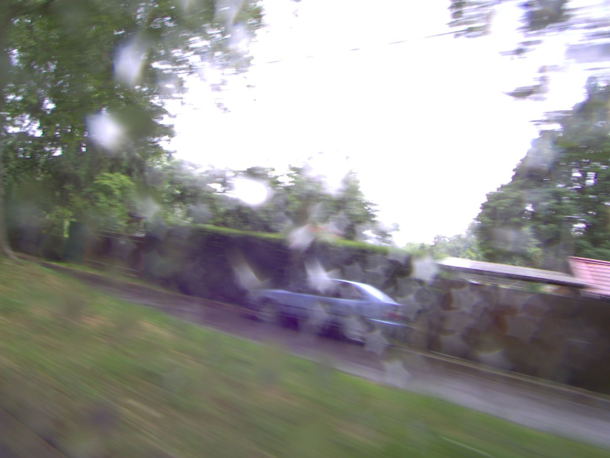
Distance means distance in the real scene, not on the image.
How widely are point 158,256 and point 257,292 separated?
22.0 ft

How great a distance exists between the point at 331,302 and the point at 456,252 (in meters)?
77.0

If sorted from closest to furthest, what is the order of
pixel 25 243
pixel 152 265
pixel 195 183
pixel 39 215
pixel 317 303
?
1. pixel 317 303
2. pixel 152 265
3. pixel 195 183
4. pixel 25 243
5. pixel 39 215

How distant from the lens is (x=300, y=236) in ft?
37.1

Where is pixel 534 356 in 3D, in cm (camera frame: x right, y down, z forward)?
(515, 276, 865)

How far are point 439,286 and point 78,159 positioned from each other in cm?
2524

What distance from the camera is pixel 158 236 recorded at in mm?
15000

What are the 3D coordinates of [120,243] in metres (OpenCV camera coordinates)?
(-8.11, 0.62, 16.09)

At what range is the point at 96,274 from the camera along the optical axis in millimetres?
14676

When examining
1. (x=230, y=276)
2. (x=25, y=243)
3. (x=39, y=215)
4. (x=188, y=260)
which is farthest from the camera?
(x=39, y=215)

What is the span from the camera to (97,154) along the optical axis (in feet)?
73.0

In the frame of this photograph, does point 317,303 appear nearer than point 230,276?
Yes

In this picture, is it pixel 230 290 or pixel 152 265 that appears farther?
pixel 152 265

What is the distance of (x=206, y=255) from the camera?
43.4 ft

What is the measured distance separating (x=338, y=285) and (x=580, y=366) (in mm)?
5670

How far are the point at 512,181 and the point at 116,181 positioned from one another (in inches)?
1075

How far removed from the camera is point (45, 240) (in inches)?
720

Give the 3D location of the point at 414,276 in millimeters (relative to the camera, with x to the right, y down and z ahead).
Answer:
(2877, 1211, 10079)

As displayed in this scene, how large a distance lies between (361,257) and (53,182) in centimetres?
2268

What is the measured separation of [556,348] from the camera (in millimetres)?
8471

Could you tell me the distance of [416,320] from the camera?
9.94 metres

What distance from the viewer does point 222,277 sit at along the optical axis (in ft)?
42.0

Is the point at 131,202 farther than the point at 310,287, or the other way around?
the point at 131,202
